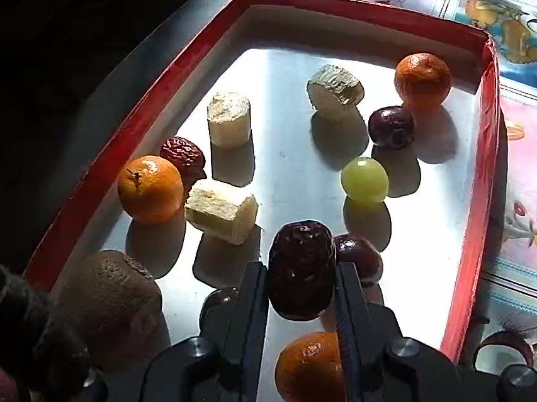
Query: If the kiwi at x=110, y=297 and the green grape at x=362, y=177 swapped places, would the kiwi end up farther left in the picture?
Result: no
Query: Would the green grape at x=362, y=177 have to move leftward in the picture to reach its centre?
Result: yes
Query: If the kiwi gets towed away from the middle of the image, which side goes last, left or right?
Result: right
